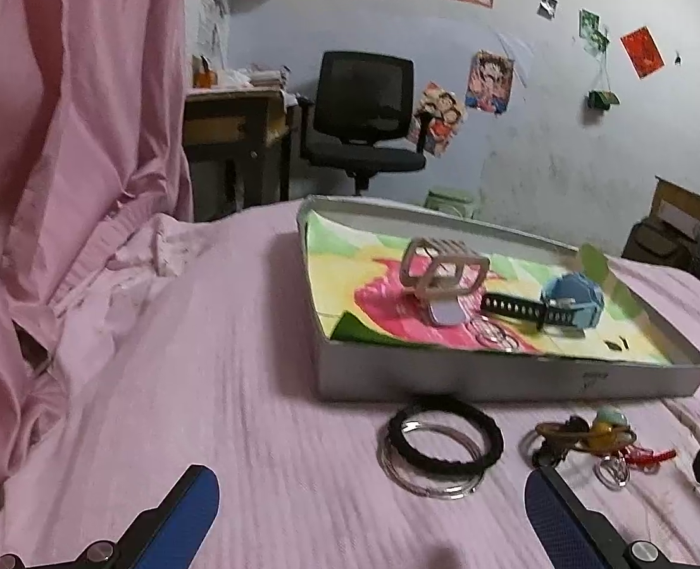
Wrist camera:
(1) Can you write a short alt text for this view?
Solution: A shallow grey box holding a watch and a hair clip sits on a pink bedspread, with bracelets and hair bands in front of it and an office chair in the background.
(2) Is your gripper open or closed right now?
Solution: Open
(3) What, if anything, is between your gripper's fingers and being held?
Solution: I'm not holding anything.
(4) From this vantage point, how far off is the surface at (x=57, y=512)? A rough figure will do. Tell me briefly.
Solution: Around 105 mm.
